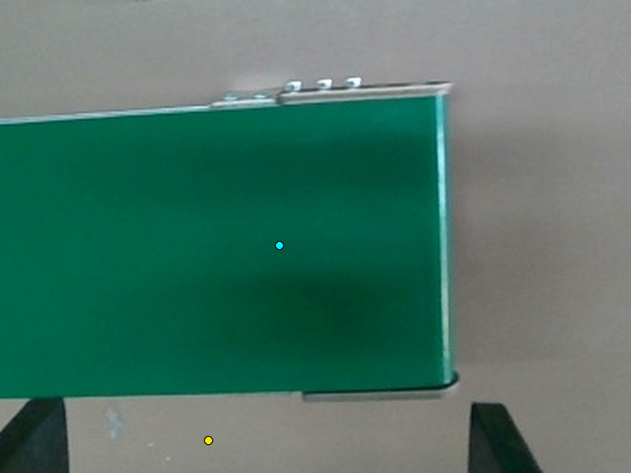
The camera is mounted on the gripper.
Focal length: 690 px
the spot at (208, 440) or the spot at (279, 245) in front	spot at (279, 245)
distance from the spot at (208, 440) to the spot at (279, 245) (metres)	0.18
